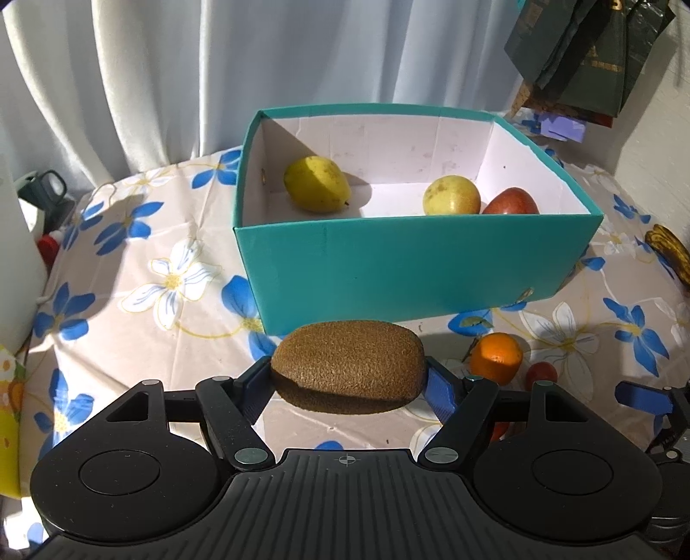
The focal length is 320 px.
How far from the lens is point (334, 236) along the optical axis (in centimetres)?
17.9

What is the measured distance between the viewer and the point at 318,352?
12.7cm

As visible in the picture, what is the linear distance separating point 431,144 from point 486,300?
8.30 inches

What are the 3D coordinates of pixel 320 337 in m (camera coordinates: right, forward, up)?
(-0.010, 0.133, -0.022)

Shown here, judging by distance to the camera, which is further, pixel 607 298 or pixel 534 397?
pixel 607 298

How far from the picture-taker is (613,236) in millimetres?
362

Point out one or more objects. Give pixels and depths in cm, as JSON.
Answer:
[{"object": "kiwi", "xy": [349, 366], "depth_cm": 12.3}, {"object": "teal box", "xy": [414, 267], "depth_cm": 20.9}, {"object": "floral tablecloth", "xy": [164, 275], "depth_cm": 28.8}]

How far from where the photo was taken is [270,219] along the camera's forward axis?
1.119ft

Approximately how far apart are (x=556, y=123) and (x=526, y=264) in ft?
1.335

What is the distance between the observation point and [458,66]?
48.8cm

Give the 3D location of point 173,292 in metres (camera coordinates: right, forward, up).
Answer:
(-0.162, 0.275, -0.007)

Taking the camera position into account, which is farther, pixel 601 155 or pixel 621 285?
pixel 601 155

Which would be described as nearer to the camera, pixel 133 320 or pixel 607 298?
pixel 133 320

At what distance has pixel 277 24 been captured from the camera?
1.121 feet

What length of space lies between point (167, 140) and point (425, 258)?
43.2 centimetres

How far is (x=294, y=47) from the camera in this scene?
1.264ft

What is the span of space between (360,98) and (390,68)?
80mm

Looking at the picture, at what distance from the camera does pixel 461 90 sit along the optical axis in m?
0.534
